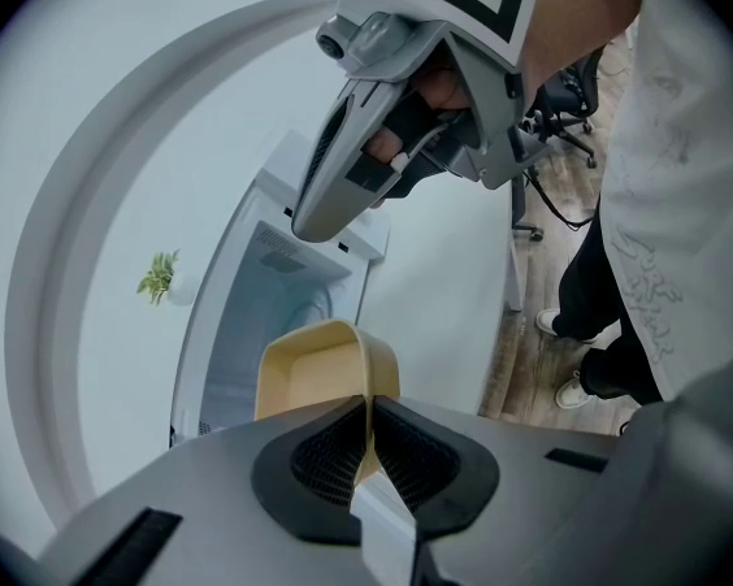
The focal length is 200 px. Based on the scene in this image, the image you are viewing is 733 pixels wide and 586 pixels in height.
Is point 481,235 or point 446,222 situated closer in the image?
point 481,235

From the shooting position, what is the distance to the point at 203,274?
0.580 ft

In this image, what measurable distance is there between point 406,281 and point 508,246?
0.16m

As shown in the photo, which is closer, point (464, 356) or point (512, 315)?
point (464, 356)

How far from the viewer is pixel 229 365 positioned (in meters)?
0.40

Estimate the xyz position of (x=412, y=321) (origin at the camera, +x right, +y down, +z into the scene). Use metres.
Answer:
(0.069, 0.043, 0.288)

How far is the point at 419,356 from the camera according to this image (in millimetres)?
262

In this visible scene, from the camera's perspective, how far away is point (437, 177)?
0.36 metres

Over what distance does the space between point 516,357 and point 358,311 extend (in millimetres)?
713

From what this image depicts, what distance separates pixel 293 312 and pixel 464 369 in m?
0.38

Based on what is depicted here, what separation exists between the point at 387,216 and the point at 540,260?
2.621 ft

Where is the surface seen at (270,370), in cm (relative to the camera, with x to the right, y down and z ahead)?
(-10.3, 8.4, 19.1)

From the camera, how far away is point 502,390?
0.63 metres

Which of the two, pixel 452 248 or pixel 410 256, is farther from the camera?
pixel 410 256

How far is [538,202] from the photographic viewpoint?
76.4 centimetres

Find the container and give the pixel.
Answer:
(324,364)

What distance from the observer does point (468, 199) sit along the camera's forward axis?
29.0 cm

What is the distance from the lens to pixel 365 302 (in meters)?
0.37
